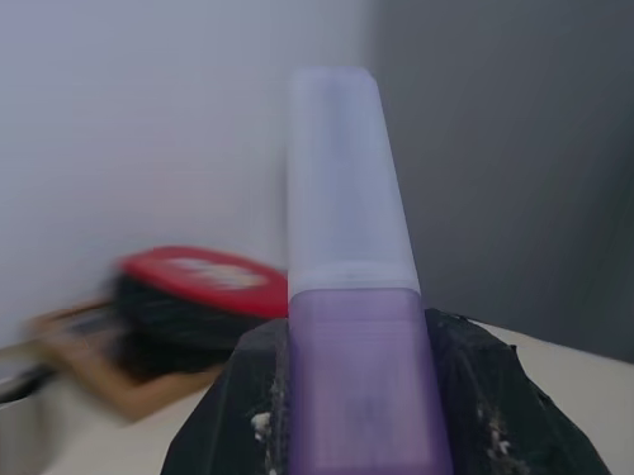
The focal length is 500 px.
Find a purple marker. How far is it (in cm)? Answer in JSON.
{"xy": [368, 427], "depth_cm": 8.2}
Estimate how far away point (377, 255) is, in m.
0.104
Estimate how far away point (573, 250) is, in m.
0.852
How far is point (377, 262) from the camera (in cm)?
10.3
